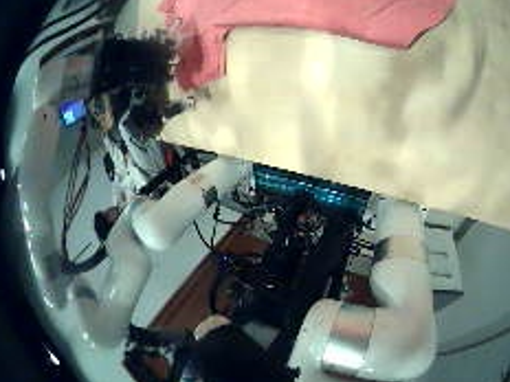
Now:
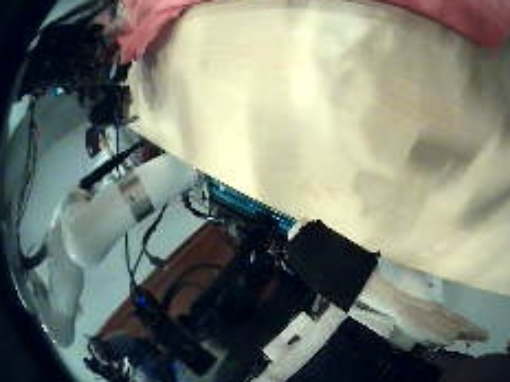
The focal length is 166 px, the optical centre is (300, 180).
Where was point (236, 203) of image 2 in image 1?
[278, 186]
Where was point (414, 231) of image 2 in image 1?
[399, 171]
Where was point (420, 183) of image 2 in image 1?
[394, 142]
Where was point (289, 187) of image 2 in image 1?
[324, 158]
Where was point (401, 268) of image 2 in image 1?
[400, 201]
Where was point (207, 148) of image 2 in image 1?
[265, 144]
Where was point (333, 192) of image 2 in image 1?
[350, 156]
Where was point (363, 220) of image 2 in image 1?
[369, 169]
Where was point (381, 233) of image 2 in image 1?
[381, 176]
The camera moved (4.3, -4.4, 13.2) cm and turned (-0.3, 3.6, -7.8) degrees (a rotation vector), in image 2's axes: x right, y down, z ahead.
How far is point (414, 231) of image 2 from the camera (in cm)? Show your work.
Match in image 1: (399, 171)
Lens distortion: too large to triangulate
Estimated depth ≈ 13.7 cm
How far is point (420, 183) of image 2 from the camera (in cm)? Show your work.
Match in image 1: (394, 142)
Lens distortion: too large to triangulate
Estimated depth ≈ 11.4 cm
